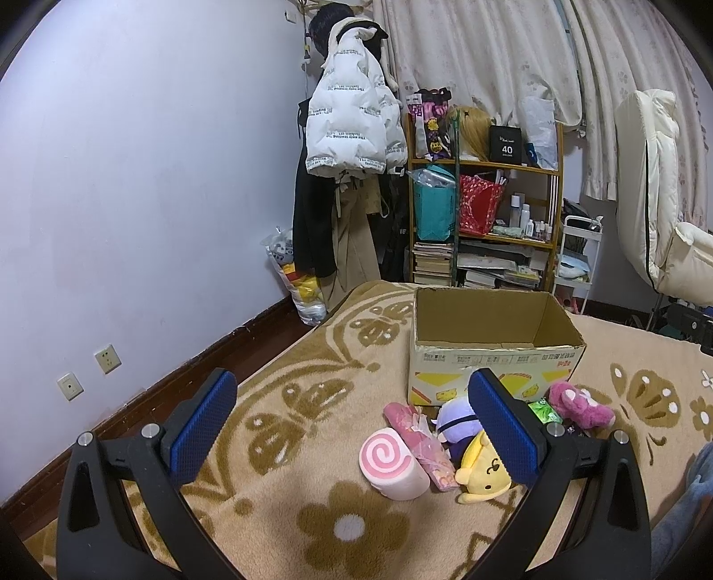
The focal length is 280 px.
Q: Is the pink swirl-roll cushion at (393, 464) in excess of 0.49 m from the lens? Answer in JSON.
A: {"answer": false}
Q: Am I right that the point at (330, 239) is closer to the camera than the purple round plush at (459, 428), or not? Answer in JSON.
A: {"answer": false}
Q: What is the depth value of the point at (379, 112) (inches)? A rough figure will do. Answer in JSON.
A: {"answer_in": 35}
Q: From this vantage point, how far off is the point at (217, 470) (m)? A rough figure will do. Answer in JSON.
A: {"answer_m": 0.27}
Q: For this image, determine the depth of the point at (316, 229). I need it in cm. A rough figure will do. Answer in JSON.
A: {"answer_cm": 113}
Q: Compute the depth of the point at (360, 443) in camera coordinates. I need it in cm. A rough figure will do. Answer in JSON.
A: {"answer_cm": 31}
